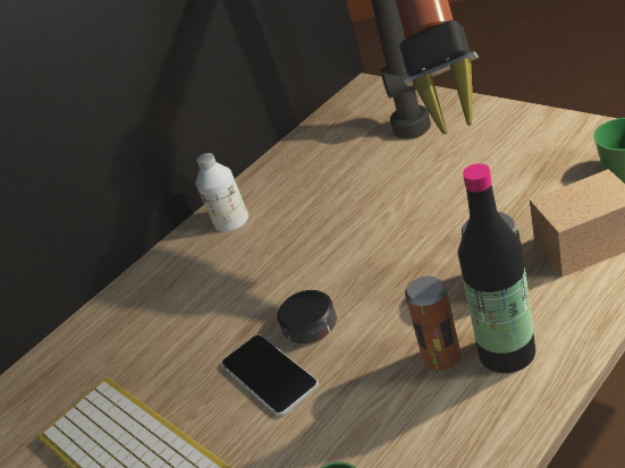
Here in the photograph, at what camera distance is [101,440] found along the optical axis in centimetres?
113.7

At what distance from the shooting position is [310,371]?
1.153 m

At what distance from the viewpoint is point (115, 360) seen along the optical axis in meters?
1.282

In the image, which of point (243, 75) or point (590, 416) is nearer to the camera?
point (243, 75)

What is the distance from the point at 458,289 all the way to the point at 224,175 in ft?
1.529

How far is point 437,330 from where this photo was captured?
1.035m

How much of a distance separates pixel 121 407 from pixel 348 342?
340 millimetres

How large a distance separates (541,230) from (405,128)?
428mm

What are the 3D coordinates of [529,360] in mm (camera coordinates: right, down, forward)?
(283, 166, 1053)

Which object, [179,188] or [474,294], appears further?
[179,188]

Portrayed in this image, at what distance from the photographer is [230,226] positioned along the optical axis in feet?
4.793

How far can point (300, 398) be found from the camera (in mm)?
1109

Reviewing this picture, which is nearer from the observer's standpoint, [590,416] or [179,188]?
[179,188]

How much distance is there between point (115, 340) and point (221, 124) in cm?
46.1

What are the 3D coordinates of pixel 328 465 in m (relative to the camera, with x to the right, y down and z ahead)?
(0.018, 0.263, 0.918)

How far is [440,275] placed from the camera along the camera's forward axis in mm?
1231

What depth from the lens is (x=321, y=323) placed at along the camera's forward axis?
3.866 feet
